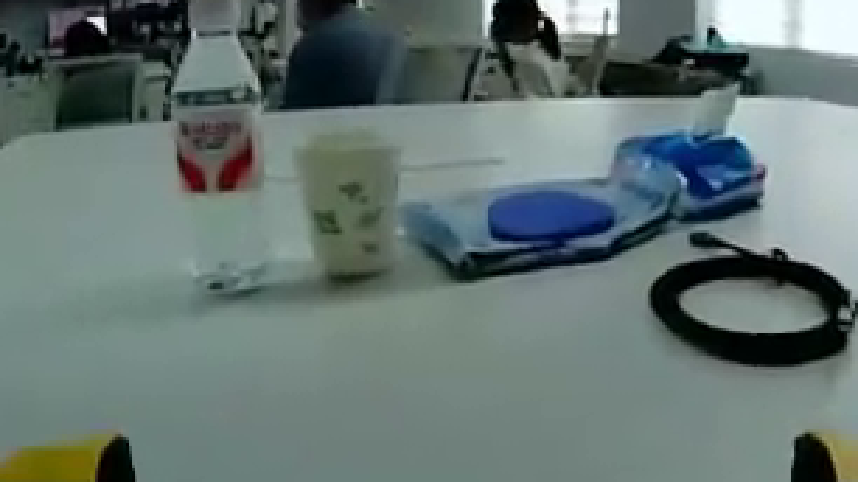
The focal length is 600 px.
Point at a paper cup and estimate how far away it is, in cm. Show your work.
Pixel: (349, 172)
Opposite edges: (307, 204), (396, 204)
Span in the image = 396 - 307 = 89 px
Physical span ≈ 5.6 cm
Distance = focal length · physical span / span in the image = 600 · 5.6 / 89 = 37.8 cm
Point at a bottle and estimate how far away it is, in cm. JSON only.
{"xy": [217, 102], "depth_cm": 31.1}
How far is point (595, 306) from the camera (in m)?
0.34
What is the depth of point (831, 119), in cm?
124.2
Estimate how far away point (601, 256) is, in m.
0.41
